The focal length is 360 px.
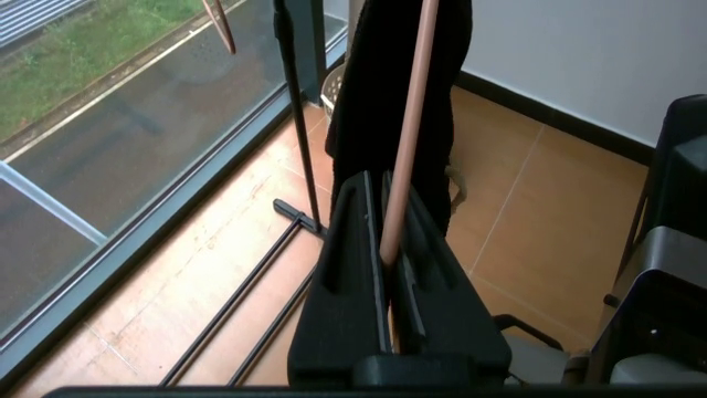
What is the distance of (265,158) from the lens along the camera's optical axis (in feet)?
5.296

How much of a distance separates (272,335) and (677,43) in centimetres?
158.3

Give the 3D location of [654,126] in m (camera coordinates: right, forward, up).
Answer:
(1.142, 1.321, 0.255)

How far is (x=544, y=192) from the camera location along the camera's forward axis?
140.2 cm

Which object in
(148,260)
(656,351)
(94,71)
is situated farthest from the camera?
(148,260)

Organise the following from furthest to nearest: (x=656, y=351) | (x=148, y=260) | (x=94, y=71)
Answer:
(x=148, y=260), (x=94, y=71), (x=656, y=351)

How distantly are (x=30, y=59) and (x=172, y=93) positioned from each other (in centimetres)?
40.1

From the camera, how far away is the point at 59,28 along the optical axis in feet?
2.825

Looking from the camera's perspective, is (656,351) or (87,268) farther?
(87,268)

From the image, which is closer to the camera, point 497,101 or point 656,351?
point 656,351

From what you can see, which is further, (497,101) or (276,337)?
(497,101)

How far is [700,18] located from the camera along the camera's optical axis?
1043mm

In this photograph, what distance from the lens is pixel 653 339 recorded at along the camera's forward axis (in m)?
0.321

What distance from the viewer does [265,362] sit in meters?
1.122

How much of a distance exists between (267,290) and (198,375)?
0.331m

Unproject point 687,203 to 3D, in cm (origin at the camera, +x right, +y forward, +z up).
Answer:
(34.2, 35.6, -0.9)

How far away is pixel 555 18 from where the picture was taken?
1.294 meters

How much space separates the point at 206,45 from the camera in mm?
1235

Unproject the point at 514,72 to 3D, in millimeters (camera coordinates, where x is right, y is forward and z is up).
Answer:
(714, 1535, 529)

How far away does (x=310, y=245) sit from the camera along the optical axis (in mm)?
1351

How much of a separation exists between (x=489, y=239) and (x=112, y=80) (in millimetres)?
1308

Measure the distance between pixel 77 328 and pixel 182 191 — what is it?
57.6cm

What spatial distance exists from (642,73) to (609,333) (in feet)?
4.264
